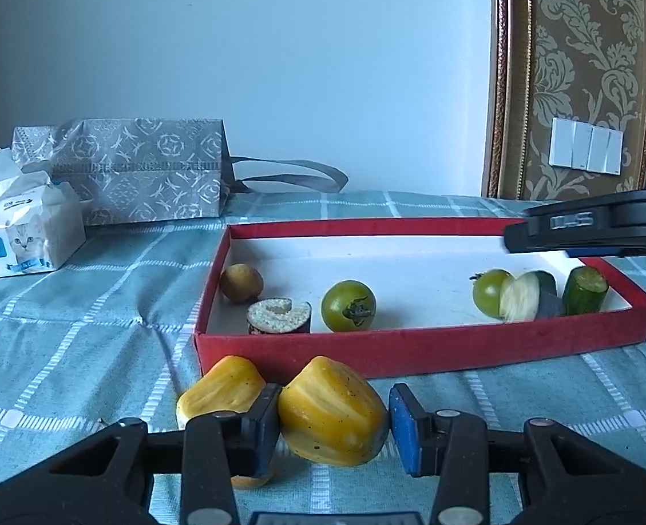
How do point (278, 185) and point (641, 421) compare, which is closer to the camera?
point (641, 421)
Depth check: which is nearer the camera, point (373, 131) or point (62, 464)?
point (62, 464)
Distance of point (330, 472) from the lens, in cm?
approx. 17.1 centimetres
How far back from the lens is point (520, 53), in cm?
approx. 60.9 centimetres
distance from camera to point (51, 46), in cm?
approx. 65.5 centimetres
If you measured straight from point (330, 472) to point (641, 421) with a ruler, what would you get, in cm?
approx. 18.0 centimetres
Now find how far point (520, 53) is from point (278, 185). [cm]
approx. 46.7 centimetres
